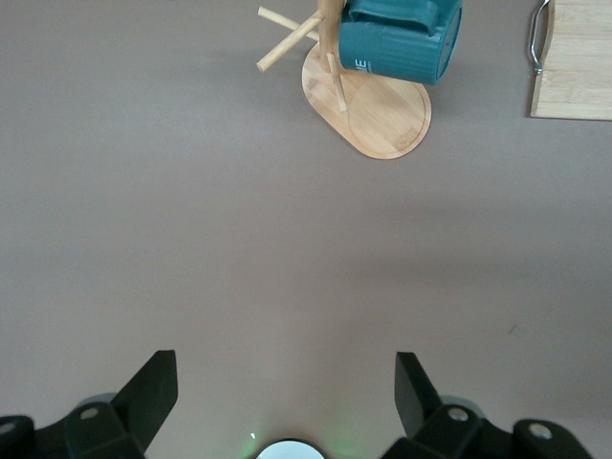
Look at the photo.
The separation between the fingertips and the cup at pixel (402, 39) measures 30.0 centimeters.
